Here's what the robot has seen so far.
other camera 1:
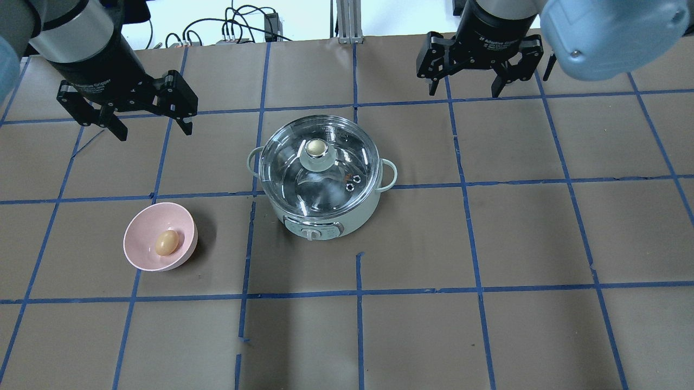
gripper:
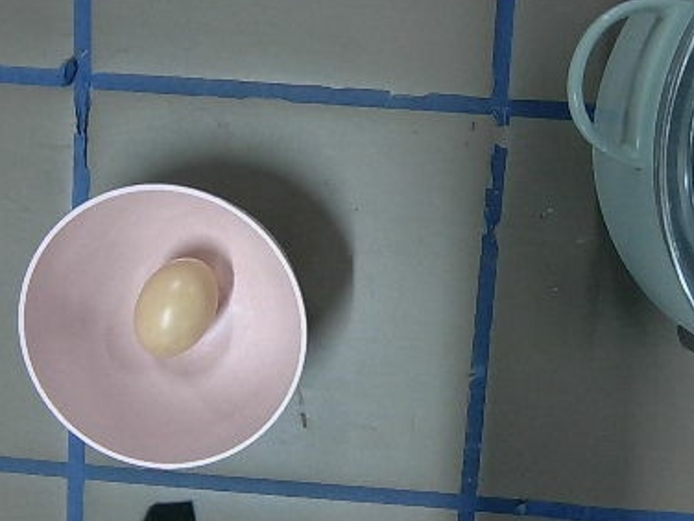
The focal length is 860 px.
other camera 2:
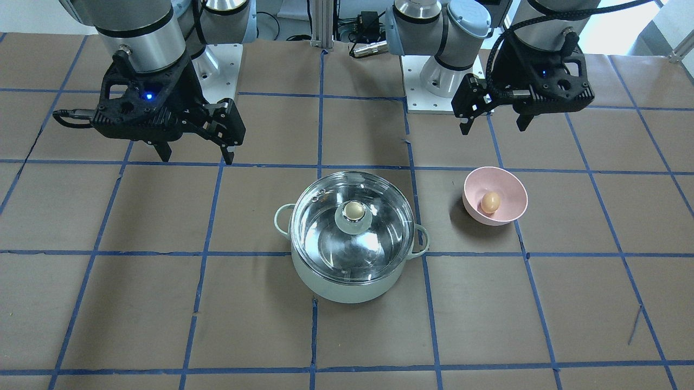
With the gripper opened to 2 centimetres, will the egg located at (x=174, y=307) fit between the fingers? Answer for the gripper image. nope
